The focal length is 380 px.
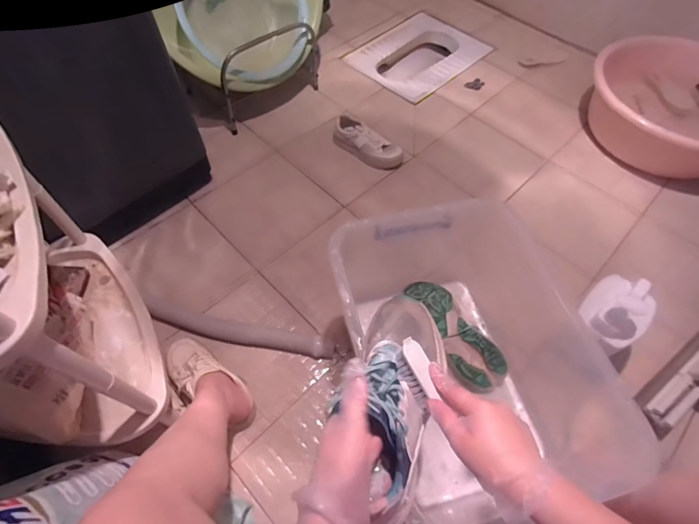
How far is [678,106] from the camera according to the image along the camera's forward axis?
1184mm

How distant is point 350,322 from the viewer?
56.3 centimetres

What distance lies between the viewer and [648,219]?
1.067 metres

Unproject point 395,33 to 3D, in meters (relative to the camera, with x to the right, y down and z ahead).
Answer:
(0.186, -0.919, 1.542)

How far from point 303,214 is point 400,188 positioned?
0.283 metres

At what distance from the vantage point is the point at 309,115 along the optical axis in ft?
4.165

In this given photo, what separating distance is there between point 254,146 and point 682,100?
4.388 ft

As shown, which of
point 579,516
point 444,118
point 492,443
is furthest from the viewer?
point 444,118

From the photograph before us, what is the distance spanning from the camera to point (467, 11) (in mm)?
1606

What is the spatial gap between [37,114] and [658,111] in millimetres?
1657

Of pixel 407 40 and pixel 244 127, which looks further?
pixel 407 40

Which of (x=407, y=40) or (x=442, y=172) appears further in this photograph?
(x=407, y=40)

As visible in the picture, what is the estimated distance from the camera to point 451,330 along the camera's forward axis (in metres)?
0.764

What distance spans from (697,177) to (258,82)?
1.321 meters

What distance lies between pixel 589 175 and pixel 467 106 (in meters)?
0.468

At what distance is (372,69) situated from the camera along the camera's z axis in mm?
1434

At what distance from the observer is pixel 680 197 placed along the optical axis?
42.20 inches

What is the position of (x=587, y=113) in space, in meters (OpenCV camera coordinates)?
(0.793, -0.494, 1.277)

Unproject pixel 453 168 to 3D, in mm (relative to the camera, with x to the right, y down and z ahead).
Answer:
(309, -278, 1136)

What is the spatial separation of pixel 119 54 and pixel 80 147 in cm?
21.7

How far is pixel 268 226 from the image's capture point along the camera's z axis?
1020 mm

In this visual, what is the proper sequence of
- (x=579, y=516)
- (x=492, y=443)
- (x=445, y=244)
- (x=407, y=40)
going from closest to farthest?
(x=579, y=516), (x=492, y=443), (x=445, y=244), (x=407, y=40)

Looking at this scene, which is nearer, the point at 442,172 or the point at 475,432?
the point at 475,432
